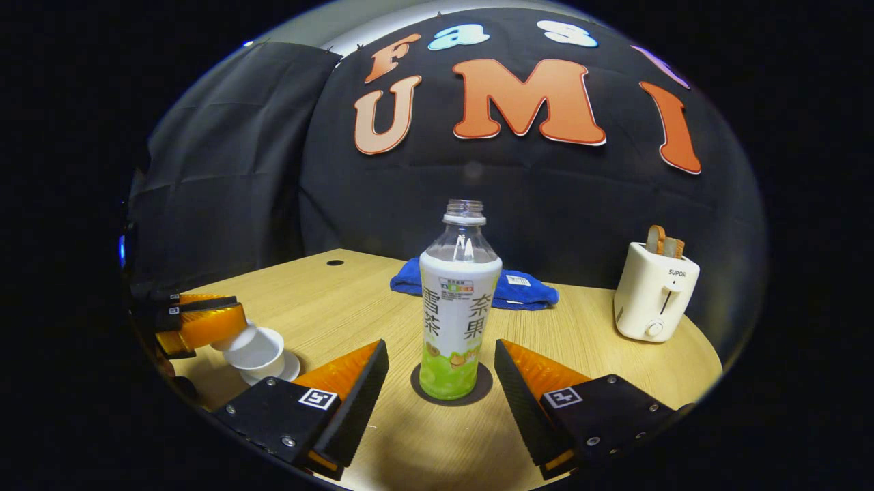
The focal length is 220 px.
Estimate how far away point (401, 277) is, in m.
0.43
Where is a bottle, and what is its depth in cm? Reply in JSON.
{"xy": [459, 307], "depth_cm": 12.7}
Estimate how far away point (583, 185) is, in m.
0.36
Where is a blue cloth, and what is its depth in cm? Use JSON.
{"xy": [522, 290], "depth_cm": 38.2}
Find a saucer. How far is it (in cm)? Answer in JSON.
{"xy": [290, 372], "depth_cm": 16.4}
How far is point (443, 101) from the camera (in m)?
0.46
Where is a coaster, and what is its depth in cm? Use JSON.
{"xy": [485, 389], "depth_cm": 18.4}
